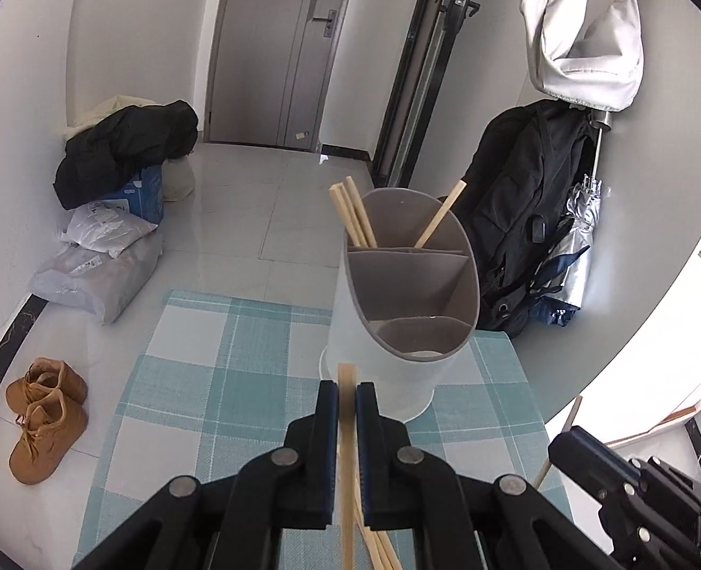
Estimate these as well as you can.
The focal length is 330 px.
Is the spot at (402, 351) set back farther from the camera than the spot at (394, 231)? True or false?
False
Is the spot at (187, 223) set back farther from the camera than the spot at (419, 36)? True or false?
False
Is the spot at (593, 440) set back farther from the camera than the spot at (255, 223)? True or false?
False
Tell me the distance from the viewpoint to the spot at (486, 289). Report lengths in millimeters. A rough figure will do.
462
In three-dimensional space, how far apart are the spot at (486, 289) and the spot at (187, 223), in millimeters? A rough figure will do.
1199
